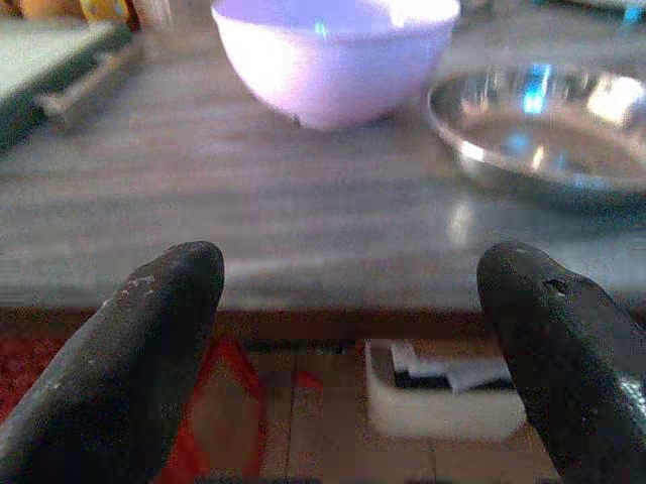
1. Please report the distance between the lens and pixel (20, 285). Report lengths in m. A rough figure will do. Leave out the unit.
0.17
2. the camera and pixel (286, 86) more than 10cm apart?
Yes
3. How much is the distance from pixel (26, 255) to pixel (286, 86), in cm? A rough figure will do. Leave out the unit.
15
